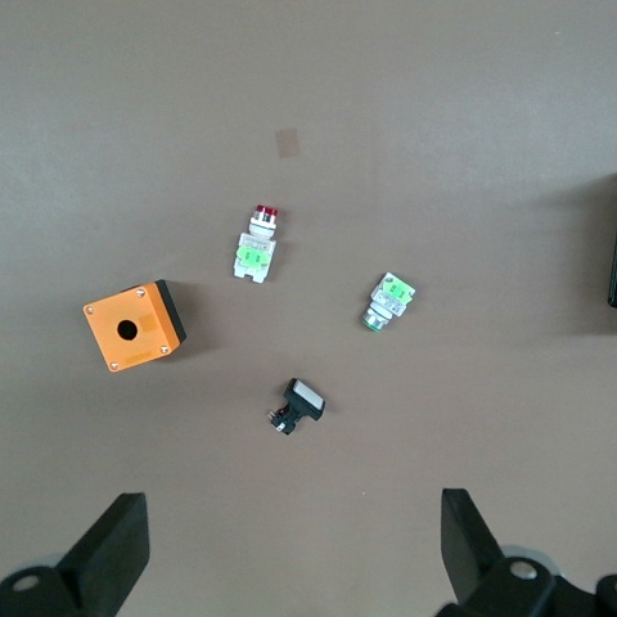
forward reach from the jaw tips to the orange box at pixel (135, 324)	14 in
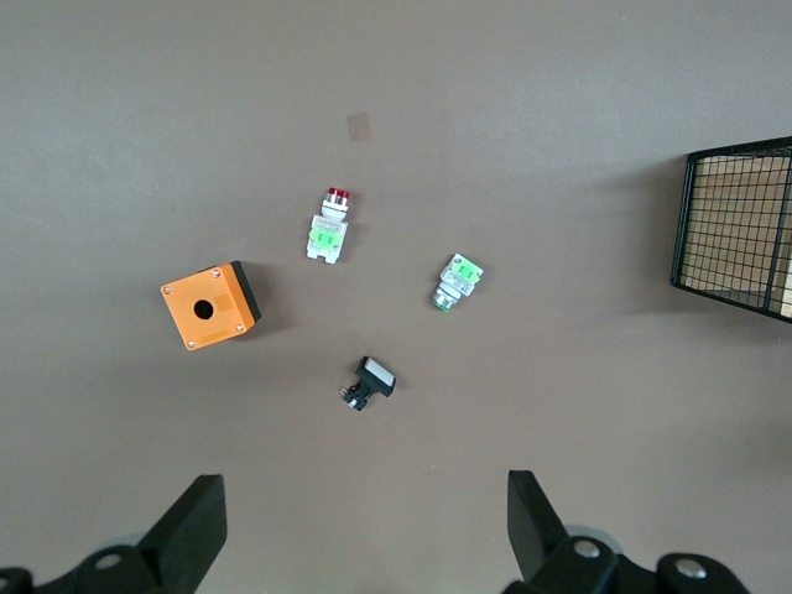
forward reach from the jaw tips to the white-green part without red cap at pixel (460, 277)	15 in
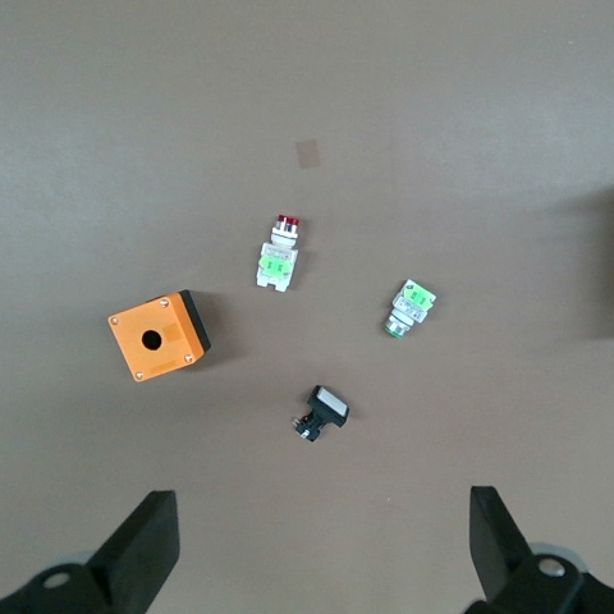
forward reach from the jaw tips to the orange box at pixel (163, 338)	14 in
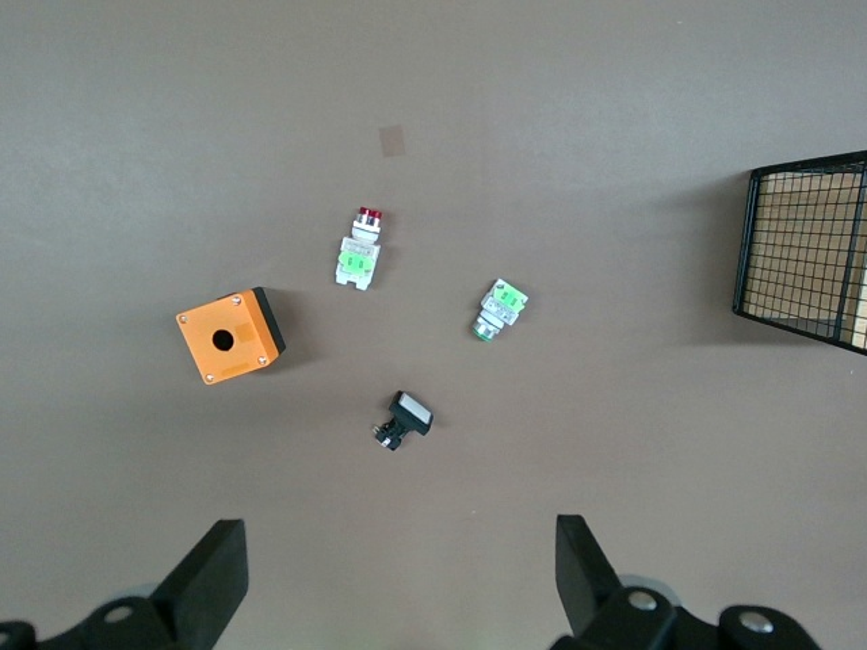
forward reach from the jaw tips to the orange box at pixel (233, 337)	14 in
